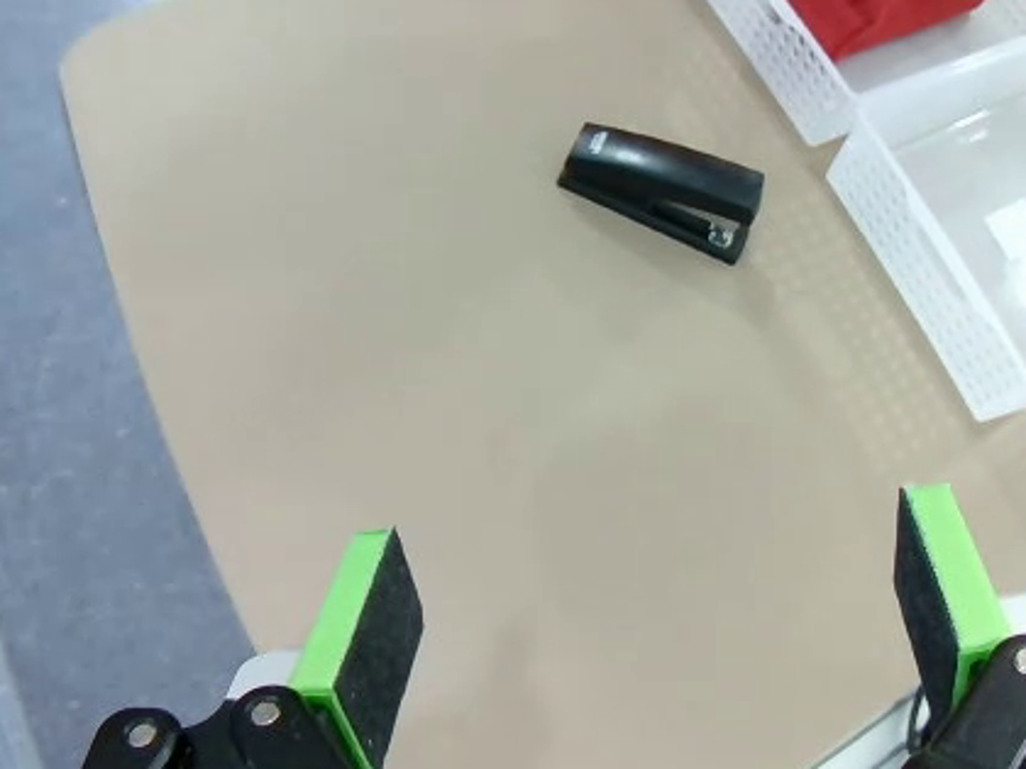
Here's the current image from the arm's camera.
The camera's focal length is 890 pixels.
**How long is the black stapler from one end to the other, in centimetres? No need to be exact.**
11

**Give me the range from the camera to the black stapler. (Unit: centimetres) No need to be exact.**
50

